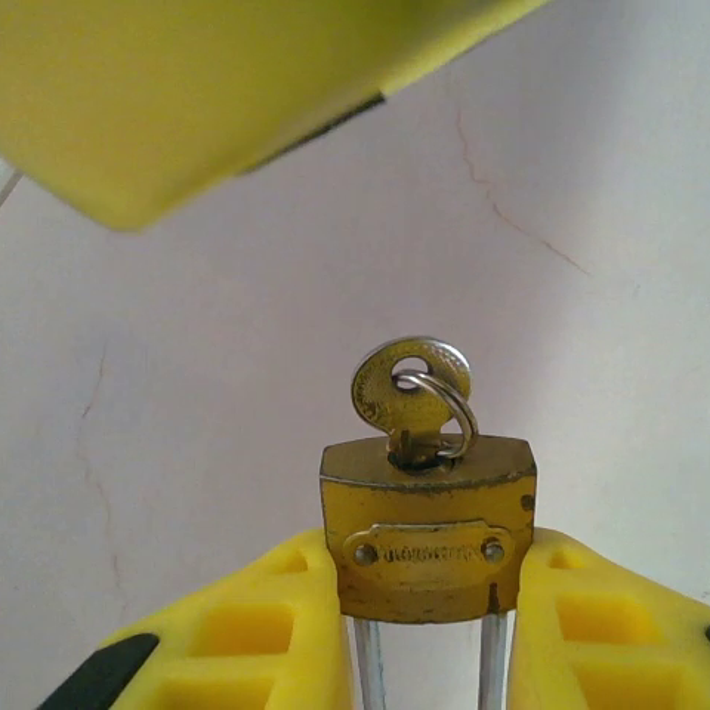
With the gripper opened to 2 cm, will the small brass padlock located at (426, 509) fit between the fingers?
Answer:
No.
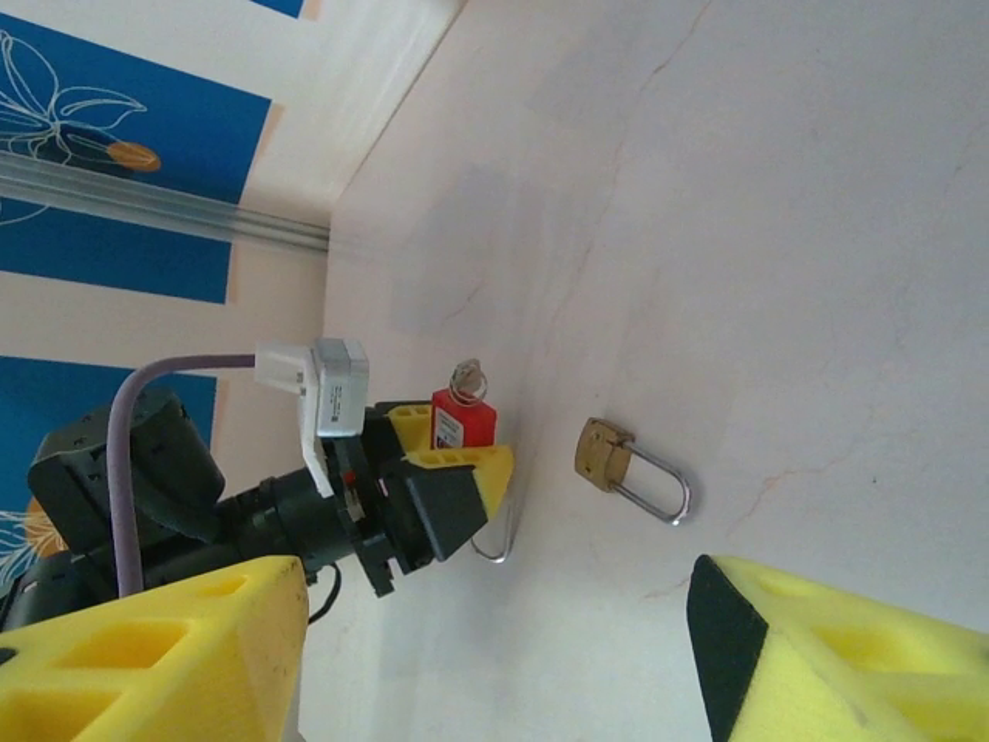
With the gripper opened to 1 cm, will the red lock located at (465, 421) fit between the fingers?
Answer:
No.
